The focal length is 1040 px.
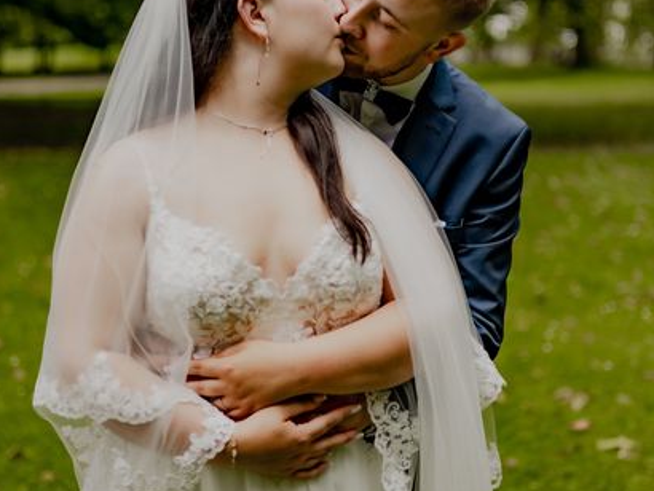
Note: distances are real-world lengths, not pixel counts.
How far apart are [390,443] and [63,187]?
39.0 ft

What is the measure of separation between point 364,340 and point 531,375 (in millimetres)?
5337

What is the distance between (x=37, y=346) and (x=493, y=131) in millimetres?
5963

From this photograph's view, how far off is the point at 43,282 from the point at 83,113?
1457 cm

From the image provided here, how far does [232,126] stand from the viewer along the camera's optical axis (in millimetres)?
2429

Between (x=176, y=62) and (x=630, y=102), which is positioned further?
(x=630, y=102)

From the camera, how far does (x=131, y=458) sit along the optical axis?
7.86 ft

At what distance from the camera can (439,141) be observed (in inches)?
107

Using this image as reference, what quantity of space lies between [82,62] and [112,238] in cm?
6385

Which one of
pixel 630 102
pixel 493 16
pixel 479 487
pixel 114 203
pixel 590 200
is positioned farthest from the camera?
pixel 630 102

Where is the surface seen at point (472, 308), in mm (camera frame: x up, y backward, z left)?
(-163, -2700, -378)

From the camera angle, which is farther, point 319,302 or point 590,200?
point 590,200

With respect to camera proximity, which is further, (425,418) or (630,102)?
(630,102)

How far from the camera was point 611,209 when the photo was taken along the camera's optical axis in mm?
12526

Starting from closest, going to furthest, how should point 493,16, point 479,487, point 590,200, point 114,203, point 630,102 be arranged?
point 114,203, point 479,487, point 590,200, point 493,16, point 630,102

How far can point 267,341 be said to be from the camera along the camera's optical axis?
235cm

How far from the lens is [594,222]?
11888 millimetres

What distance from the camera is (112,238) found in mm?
2260

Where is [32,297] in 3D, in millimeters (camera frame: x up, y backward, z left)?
(-449, -9119, 2551)

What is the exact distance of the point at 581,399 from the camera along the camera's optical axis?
7.00 meters

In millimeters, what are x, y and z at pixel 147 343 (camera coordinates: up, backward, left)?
(-224, -2394, 409)

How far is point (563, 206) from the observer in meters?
12.7

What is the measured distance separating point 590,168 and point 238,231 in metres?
13.9
